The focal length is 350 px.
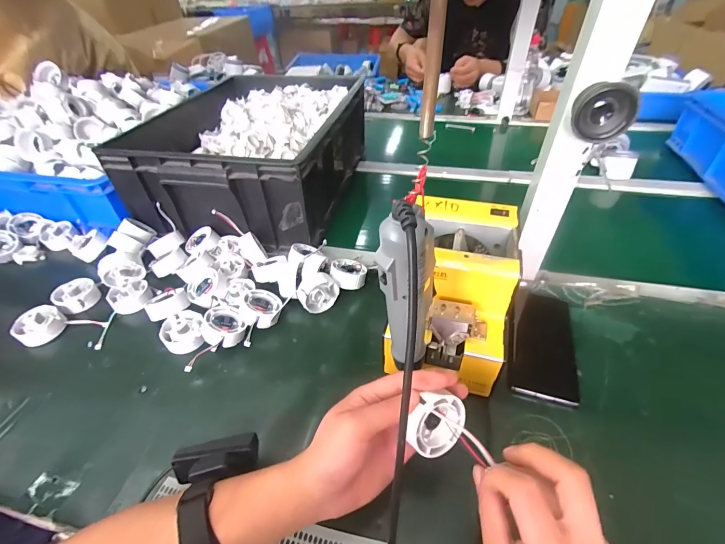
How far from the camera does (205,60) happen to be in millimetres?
1352

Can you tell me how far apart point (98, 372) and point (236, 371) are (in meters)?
0.178

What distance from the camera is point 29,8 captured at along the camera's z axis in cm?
84.0

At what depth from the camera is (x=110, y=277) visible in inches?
20.05

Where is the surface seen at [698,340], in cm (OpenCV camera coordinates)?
(41.4, 8.5, 43.4)

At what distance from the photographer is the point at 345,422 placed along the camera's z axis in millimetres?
273

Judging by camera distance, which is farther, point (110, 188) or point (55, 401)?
point (110, 188)

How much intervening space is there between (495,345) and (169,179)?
52.2cm

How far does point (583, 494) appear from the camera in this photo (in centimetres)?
21.7

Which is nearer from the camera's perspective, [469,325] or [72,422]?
[469,325]

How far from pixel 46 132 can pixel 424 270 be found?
0.780m

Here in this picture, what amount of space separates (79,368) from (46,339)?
0.094 metres

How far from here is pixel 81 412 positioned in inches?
15.97

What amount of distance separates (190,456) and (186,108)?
0.709 metres

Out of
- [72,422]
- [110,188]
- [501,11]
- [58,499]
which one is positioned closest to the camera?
[58,499]

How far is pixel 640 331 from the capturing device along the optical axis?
45.8 cm

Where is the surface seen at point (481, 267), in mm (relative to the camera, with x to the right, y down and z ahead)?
(122, -5, 360)

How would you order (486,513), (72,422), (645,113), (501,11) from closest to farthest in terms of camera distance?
(486,513) < (72,422) < (645,113) < (501,11)

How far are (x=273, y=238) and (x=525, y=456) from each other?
485mm

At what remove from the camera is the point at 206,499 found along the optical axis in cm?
27.4

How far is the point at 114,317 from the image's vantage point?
513mm

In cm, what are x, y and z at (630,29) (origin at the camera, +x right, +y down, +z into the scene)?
(23.9, -21.7, 31.5)

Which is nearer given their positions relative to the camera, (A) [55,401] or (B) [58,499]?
(B) [58,499]
